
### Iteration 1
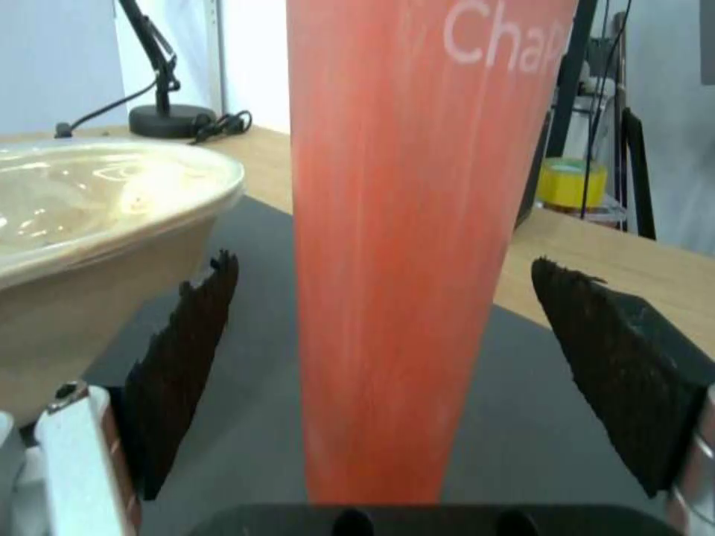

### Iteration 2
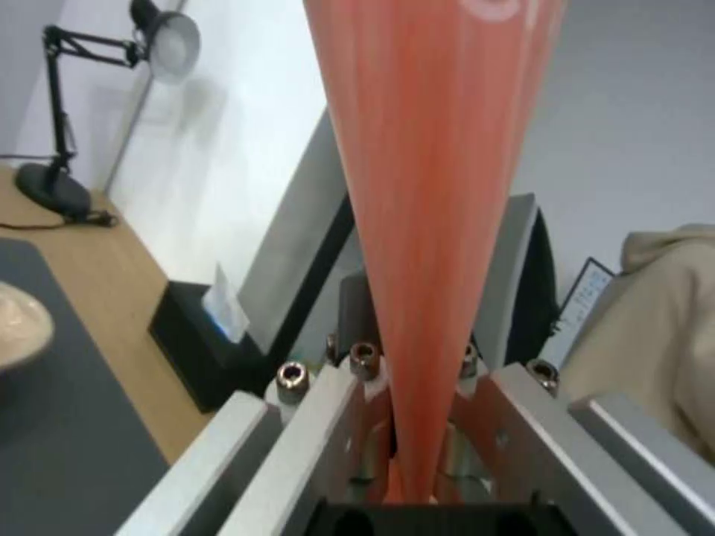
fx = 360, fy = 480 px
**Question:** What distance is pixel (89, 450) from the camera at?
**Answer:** The camera is separated from pixel (89, 450) by 515 mm.

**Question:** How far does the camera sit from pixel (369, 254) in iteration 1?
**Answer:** Along the camera's viewing axis, pixel (369, 254) in iteration 1 is 86 mm out.

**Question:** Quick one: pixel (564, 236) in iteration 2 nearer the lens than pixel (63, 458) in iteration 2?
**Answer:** No

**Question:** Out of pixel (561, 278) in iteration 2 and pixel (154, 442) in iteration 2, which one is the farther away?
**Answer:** Of pixel (561, 278) in iteration 2 and pixel (154, 442) in iteration 2, the one sitting further away is pixel (561, 278) in iteration 2.

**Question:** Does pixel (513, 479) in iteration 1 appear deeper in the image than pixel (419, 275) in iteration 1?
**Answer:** Yes

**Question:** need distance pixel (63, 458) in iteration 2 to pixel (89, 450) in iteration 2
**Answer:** A string stretched from pixel (63, 458) in iteration 2 to pixel (89, 450) in iteration 2 would measure 31 mm.

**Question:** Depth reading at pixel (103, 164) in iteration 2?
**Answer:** Seen from the camera, pixel (103, 164) in iteration 2 lies at a depth of 1041 mm.

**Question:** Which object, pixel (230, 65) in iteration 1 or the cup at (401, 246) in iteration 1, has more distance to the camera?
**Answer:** Measured from the camera, the farther of pixel (230, 65) in iteration 1 and the cup at (401, 246) in iteration 1 is pixel (230, 65) in iteration 1.

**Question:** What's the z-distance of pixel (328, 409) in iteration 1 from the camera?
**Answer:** Judging by eye, pixel (328, 409) in iteration 1 is 113 mm from the camera.

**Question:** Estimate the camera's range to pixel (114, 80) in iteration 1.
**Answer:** The z-distance from the camera to pixel (114, 80) in iteration 1 is 993 mm.

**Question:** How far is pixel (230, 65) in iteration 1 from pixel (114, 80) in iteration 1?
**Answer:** The distance separating pixel (230, 65) in iteration 1 and pixel (114, 80) in iteration 1 is roughly 437 mm.

